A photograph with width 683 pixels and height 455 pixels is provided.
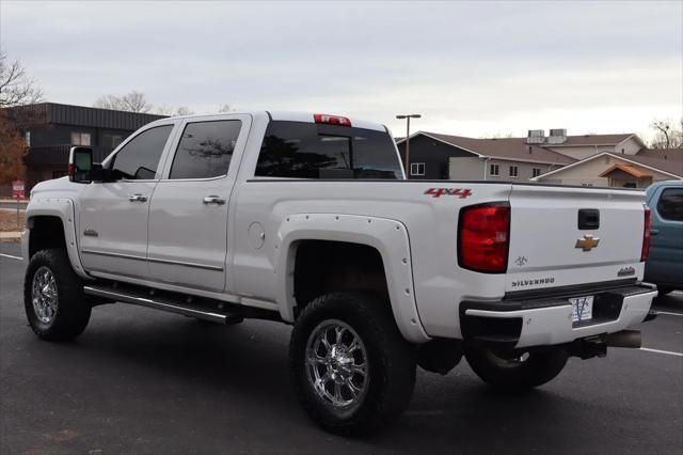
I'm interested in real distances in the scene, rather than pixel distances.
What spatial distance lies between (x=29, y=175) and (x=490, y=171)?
36.5m

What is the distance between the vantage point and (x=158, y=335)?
7.81 m

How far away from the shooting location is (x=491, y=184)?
13.4ft

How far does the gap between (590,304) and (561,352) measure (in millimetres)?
1024

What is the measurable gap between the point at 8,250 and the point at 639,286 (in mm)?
15970

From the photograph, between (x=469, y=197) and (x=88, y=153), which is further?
(x=88, y=153)

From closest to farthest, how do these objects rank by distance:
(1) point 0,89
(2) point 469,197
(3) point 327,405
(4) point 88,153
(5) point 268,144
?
1. (2) point 469,197
2. (3) point 327,405
3. (5) point 268,144
4. (4) point 88,153
5. (1) point 0,89

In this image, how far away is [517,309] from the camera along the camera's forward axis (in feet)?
13.3

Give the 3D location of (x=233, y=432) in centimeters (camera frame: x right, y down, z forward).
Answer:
(-70, 132, 480)

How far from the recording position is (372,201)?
4551mm

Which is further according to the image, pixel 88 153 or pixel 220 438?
pixel 88 153

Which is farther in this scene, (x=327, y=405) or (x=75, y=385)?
(x=75, y=385)

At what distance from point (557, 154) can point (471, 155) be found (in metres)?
14.5

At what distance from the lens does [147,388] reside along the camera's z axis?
5.77 metres

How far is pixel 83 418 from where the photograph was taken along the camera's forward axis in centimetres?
501

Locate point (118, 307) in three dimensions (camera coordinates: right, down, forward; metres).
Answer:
(-2.88, 1.03, 9.58)

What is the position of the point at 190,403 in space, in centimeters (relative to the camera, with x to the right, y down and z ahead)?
(-110, 128, 540)

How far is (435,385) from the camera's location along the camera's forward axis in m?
6.10

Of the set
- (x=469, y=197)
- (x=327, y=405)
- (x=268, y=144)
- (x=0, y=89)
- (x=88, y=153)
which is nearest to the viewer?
(x=469, y=197)

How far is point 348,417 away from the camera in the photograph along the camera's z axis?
15.3ft

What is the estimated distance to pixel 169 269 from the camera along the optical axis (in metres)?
6.01

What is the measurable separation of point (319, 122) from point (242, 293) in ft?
5.45

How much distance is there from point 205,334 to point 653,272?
6408 millimetres
